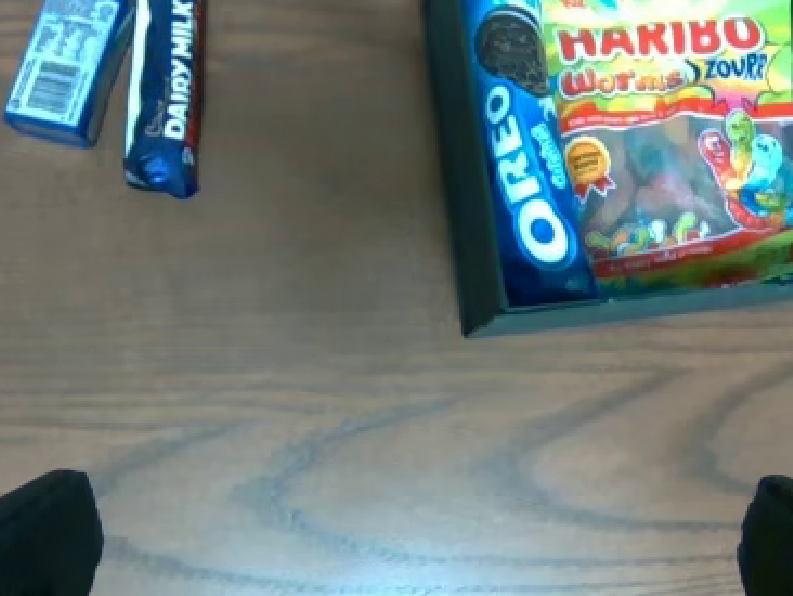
Swiping the Dairy Milk bar toward the gripper: left or right, from the camera's view? right
Suppose the Dairy Milk bar stays put and the gripper edges right from the camera's view. Does the gap between them shrink? no
With 12 o'clock as straight ahead, which is closer to the direction of the small blue box @ (70, 66) for a viewer at the camera looking where it looks: 3 o'clock or 9 o'clock? 9 o'clock
Which way must the camera pan, left or right, for the small blue box @ (70, 66) to arrive at the middle of the frame? left
